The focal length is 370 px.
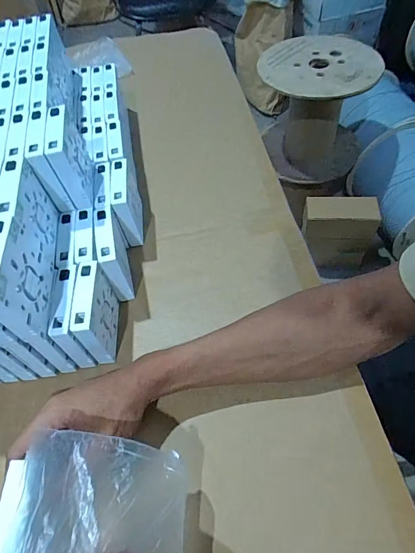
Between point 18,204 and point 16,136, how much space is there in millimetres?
103

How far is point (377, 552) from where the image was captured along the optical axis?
309 millimetres

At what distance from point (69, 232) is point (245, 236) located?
22.9 cm

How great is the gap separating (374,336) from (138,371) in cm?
23.1

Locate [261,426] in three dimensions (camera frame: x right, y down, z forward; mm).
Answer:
(55, 152, 378)

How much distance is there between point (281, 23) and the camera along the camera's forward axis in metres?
1.649

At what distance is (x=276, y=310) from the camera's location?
1.239ft

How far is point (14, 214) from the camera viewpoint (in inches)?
13.44

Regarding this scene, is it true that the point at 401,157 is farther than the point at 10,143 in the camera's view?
Yes

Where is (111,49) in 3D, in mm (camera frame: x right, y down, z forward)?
(-206, -486, 794)

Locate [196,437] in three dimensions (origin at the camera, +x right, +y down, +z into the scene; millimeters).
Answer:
(-11, 163, 377)

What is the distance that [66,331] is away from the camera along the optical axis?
0.364 metres

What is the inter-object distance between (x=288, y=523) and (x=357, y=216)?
954 mm

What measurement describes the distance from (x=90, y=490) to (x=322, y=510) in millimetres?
204

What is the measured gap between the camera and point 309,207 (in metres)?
1.103

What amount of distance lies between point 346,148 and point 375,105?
224 millimetres

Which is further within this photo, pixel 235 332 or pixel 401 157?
pixel 401 157

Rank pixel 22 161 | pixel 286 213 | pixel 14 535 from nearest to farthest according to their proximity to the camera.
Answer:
pixel 14 535 → pixel 22 161 → pixel 286 213

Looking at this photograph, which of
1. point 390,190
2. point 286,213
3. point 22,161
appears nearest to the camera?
point 22,161

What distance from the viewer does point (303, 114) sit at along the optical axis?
1.194 meters

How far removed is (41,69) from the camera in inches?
19.09

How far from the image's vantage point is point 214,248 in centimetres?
50.8

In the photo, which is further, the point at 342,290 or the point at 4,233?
the point at 342,290
